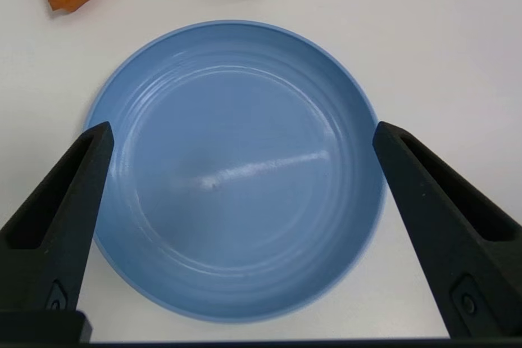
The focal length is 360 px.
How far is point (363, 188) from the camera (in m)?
0.239
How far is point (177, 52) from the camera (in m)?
0.266
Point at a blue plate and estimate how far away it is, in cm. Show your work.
Pixel: (241, 203)
Edges: (223, 20), (249, 320)
Apparent size = √((249 − 223)² + (320 − 20)²) = 301 px
Actual size ≈ 20.0 cm
Distance from the camera = focal length × actual size / apparent size = 360 × 20.0 / 301 = 23.9 cm
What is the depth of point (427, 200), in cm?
9.4
